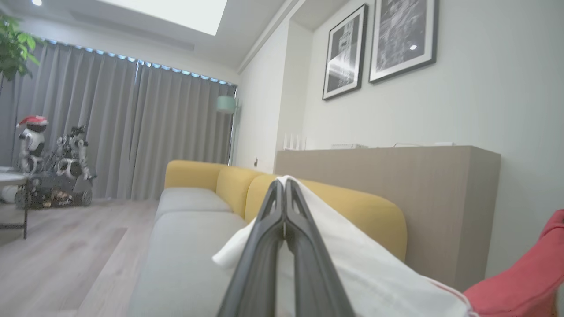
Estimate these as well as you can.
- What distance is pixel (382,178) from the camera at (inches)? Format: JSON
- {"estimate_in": 38.5}
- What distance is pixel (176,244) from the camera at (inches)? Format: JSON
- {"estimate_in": 36.5}
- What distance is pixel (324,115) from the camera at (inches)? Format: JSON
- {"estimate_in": 73.6}
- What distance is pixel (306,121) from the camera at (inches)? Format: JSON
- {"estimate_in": 83.8}
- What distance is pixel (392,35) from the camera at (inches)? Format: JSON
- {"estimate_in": 49.7}
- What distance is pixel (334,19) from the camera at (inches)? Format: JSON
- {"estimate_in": 75.0}
